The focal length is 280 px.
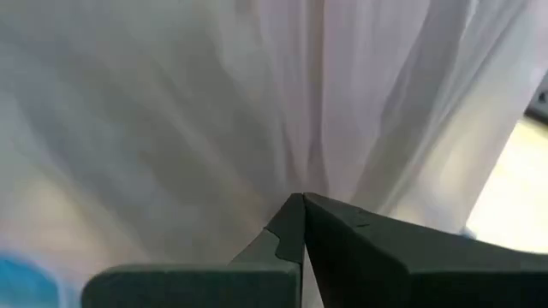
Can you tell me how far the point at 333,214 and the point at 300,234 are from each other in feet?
0.03

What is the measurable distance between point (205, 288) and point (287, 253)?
0.097 feet

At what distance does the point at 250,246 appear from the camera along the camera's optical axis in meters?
0.07

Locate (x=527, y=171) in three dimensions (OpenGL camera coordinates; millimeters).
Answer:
(342, -21, -371)

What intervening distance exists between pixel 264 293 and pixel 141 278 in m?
0.02

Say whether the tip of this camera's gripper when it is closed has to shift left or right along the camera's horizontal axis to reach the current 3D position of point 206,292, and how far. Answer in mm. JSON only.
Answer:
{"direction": "left", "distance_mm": 19}

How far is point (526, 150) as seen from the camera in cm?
42.4

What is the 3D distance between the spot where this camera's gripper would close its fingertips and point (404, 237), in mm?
56

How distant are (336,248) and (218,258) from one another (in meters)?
0.10

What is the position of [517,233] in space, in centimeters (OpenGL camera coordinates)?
(23.9, -7.7, -27.0)

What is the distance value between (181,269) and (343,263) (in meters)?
0.04

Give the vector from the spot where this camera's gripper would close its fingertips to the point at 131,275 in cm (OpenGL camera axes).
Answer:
(-2.9, 0.3, 7.4)

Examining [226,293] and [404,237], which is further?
[404,237]

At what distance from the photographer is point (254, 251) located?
63 millimetres

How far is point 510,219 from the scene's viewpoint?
0.943 feet

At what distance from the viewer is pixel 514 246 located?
0.26 meters

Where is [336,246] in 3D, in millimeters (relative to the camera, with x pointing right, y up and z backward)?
(14, -21, -64)

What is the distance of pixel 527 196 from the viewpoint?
323 millimetres

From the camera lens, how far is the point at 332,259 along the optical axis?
59 millimetres

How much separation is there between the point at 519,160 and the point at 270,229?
1.567ft

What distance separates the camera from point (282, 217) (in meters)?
0.08

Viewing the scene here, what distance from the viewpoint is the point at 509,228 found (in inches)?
10.88

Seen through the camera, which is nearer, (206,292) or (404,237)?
(206,292)
